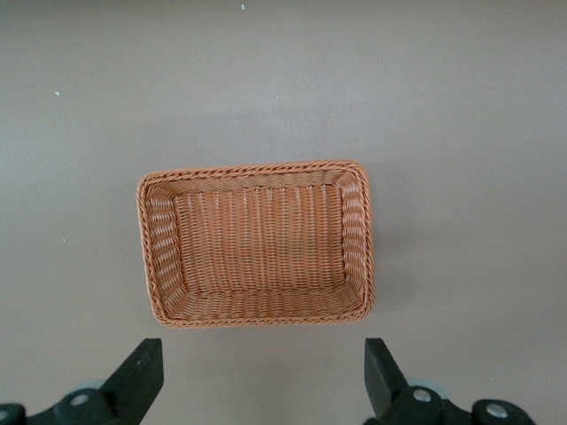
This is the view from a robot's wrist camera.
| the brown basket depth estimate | 22.3 inches. |
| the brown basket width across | 9.4 inches. |
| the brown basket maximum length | 13.3 inches. |
